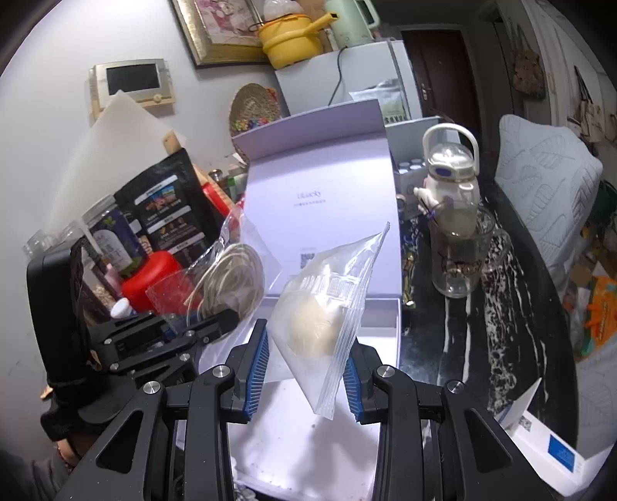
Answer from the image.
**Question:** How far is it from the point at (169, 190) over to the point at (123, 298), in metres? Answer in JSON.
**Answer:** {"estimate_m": 0.174}

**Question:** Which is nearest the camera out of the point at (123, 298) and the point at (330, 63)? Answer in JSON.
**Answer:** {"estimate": "point at (123, 298)"}

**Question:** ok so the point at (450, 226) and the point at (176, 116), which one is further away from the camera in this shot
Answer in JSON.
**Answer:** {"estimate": "point at (176, 116)"}

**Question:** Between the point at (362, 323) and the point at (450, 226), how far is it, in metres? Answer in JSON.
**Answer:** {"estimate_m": 0.179}

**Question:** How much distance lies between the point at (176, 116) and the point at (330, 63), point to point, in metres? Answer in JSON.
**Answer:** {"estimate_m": 0.561}

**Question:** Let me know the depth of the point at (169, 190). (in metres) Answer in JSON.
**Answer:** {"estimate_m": 0.311}

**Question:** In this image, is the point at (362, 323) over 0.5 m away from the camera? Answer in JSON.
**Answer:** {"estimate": false}

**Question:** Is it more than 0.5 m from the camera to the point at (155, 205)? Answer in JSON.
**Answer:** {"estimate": false}

